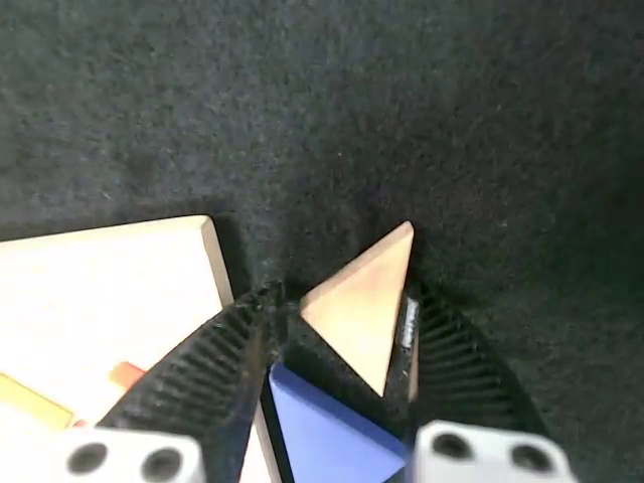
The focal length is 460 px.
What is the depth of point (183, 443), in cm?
7.6
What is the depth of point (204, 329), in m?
0.104
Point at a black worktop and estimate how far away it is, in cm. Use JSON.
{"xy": [404, 122], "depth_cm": 10.0}
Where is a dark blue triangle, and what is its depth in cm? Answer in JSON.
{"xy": [322, 429], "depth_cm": 13.0}
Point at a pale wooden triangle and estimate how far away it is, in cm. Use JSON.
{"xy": [364, 297], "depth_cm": 11.4}
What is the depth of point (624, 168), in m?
0.100
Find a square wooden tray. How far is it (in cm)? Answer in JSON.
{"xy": [132, 271], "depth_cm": 11.7}
